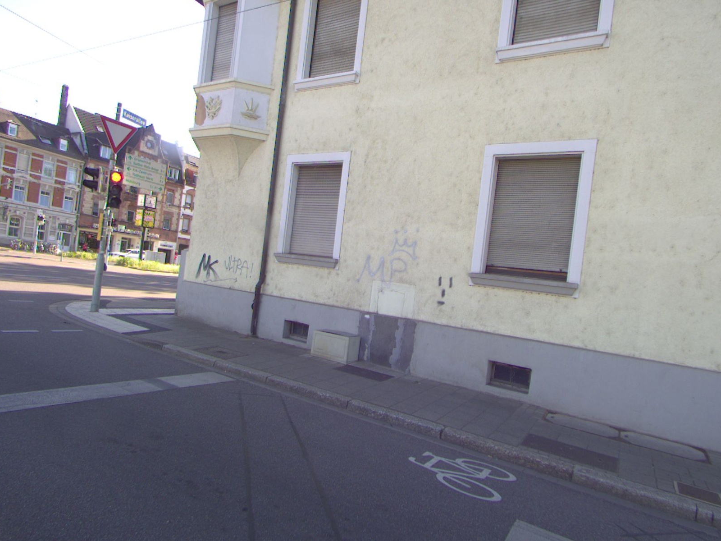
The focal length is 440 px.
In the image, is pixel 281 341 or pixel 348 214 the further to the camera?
pixel 281 341

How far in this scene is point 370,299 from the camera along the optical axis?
776 centimetres

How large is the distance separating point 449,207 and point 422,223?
524mm

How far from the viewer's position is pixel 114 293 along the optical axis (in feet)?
50.0

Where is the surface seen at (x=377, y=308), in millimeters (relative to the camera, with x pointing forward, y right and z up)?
(7675, 289, -634)

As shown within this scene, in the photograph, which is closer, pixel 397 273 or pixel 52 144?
pixel 397 273

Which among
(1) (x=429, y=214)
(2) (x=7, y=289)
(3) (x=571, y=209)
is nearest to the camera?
(3) (x=571, y=209)

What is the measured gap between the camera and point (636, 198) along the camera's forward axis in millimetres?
5774

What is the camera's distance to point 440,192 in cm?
722

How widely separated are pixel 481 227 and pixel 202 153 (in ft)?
22.6

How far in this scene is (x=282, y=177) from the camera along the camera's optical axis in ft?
29.5

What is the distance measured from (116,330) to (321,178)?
4817 millimetres

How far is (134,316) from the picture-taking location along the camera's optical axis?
10.1 meters

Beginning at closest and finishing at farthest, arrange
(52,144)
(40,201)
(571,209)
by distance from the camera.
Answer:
(571,209) < (52,144) < (40,201)

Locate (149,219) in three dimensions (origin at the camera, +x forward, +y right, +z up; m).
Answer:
(33.78, -15.88, 3.68)

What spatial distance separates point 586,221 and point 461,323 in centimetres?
225

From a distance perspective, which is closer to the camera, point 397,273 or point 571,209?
point 571,209

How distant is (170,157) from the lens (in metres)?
67.7

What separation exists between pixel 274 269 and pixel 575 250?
5528 millimetres

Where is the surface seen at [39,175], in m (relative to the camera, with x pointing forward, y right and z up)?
(51.22, -36.54, 10.36)

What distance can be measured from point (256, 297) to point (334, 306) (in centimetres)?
176

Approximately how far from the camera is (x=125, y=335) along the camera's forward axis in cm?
818

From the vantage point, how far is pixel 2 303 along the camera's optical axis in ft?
32.4
